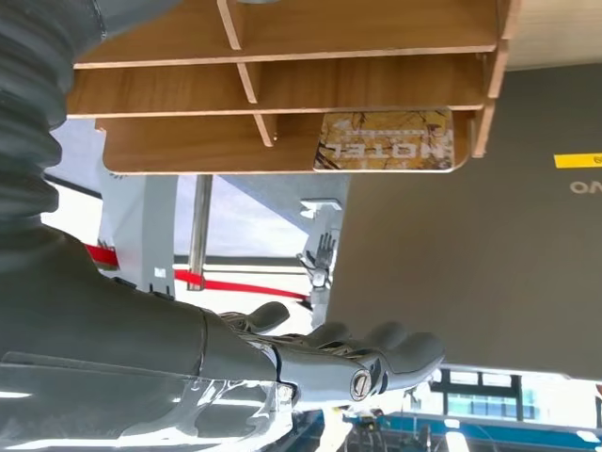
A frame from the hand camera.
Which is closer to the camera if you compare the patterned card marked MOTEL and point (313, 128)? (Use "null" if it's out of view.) the patterned card marked MOTEL
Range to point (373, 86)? 18.0 centimetres
